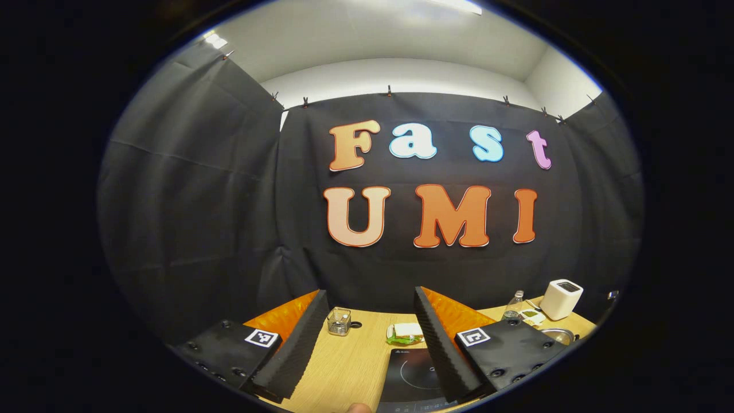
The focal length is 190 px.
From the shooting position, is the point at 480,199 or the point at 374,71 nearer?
the point at 480,199

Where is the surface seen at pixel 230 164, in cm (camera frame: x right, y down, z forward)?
(-57.6, -21.0, 59.5)

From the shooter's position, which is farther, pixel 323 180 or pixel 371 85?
pixel 371 85

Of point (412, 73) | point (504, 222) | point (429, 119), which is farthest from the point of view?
point (412, 73)

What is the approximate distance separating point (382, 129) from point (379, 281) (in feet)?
2.888

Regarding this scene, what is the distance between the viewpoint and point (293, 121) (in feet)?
3.358

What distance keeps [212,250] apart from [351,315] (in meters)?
0.683

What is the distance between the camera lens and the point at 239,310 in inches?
19.12

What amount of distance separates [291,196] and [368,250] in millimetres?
524

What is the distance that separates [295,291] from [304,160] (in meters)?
0.806

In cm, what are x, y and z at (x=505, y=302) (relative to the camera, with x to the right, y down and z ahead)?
(76.2, 58.9, 65.5)

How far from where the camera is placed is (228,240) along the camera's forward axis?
0.548m

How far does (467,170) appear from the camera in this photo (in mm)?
768

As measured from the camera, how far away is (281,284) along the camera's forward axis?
75.0cm

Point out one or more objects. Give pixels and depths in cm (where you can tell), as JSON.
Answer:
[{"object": "wrapped sandwich", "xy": [403, 334], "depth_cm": 50.6}, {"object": "small wire basket", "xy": [339, 322]}, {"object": "cooktop", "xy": [410, 372]}]

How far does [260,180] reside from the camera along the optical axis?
789mm

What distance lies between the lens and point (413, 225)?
2.609ft

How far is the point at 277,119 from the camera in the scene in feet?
3.207
